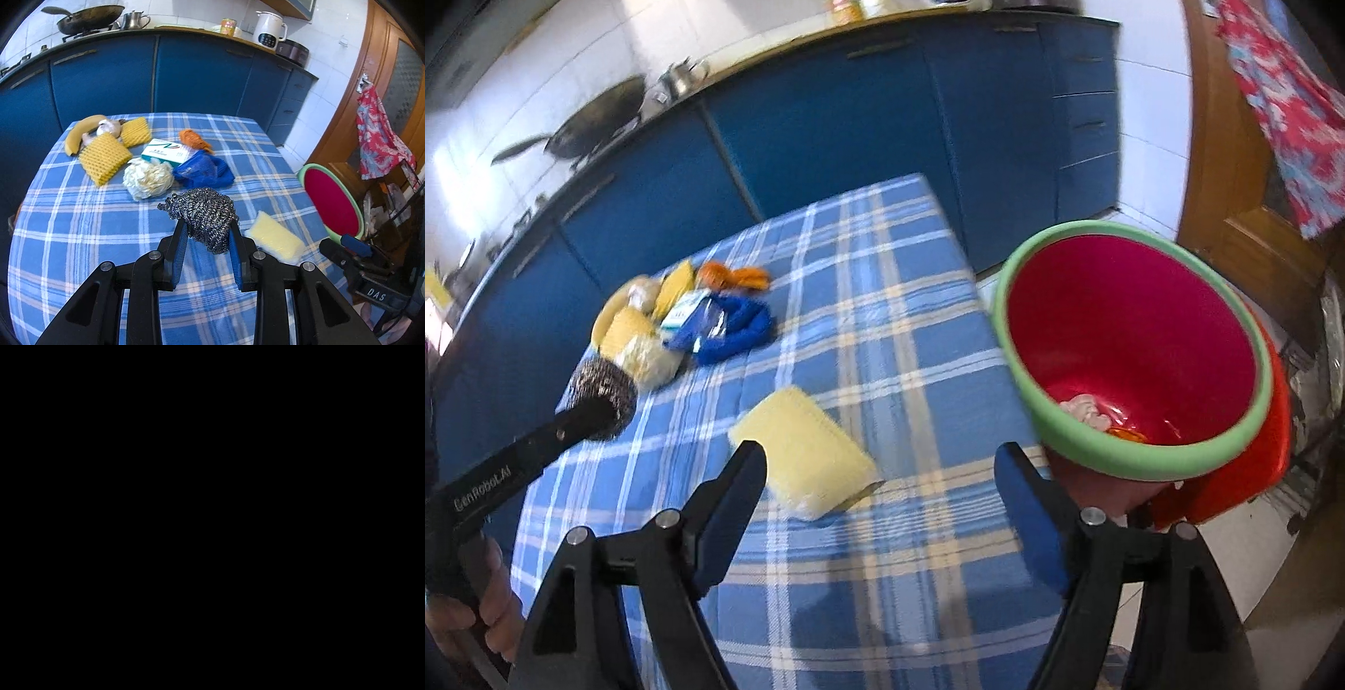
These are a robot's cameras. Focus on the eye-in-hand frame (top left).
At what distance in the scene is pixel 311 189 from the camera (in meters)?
0.44

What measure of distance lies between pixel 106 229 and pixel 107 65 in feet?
1.68

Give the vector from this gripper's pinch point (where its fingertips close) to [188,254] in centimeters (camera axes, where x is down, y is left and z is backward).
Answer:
(5.2, 2.4, -4.8)

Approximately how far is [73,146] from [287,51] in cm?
142.2

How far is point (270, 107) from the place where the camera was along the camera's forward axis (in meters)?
0.96

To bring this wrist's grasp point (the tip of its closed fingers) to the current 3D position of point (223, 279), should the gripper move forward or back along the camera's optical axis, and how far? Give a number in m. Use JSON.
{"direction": "forward", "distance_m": 0.034}

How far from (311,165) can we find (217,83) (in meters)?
0.54

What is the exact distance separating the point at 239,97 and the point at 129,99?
55.1 centimetres

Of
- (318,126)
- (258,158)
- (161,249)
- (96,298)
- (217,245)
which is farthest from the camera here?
(318,126)

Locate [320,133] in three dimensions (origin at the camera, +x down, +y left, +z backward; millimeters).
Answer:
(-408, -954, -1116)

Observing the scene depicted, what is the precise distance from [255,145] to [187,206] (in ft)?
0.96

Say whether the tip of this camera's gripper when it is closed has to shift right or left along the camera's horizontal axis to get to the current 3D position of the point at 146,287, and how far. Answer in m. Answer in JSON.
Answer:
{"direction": "left", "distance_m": 0.025}

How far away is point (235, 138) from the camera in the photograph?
1.200 feet

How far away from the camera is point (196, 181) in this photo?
226 millimetres

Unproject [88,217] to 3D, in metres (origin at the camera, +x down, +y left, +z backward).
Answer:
(0.051, 0.166, -0.177)

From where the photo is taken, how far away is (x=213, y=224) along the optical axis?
111 mm

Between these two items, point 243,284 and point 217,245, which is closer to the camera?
point 243,284

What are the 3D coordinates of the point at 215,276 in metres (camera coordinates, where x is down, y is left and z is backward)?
(0.109, -0.007, -0.165)

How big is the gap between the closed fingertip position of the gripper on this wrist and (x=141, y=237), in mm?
102

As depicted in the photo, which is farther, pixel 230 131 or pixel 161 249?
pixel 230 131

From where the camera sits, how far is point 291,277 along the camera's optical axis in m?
0.06

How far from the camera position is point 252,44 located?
0.53 m

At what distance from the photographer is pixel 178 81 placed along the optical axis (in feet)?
1.80

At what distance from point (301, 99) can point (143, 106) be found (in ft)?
4.00

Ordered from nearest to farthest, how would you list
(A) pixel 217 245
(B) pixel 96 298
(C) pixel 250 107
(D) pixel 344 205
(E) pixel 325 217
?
(B) pixel 96 298, (A) pixel 217 245, (D) pixel 344 205, (E) pixel 325 217, (C) pixel 250 107

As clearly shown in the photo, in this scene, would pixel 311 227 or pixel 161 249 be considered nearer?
pixel 161 249

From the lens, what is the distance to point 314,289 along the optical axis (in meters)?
0.05
